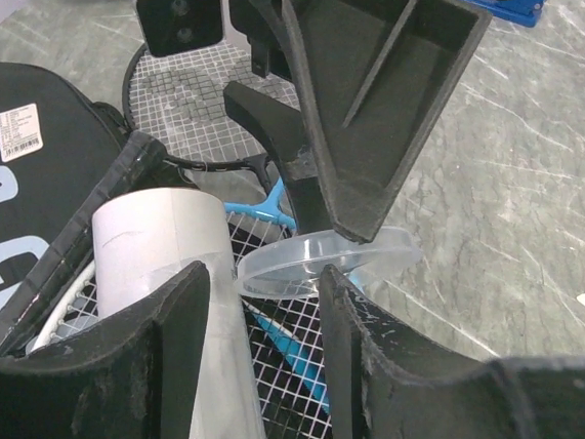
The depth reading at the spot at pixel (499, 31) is 503 millimeters.
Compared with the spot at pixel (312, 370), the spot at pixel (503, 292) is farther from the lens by 56 millimeters.
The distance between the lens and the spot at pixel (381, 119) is 138 millimeters.
